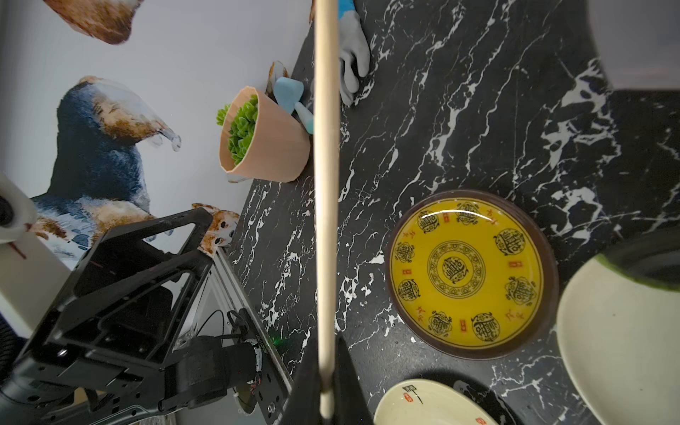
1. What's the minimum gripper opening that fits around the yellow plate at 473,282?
14.8 centimetres
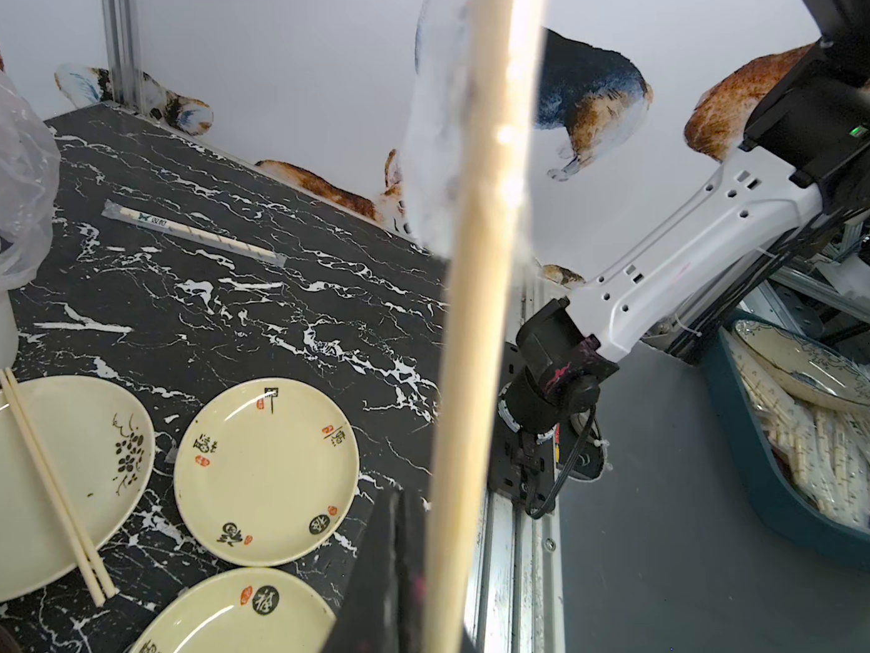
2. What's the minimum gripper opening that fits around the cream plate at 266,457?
14.7 centimetres
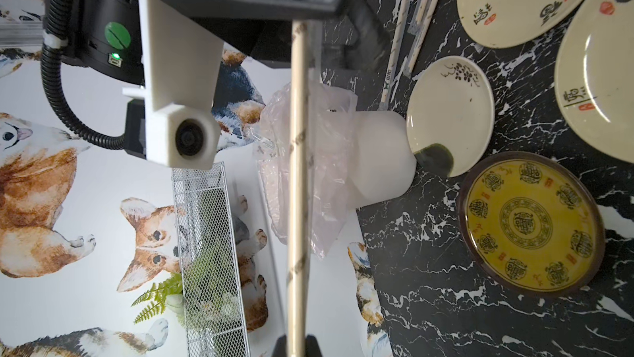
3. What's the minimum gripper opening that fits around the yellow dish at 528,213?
14.2 centimetres
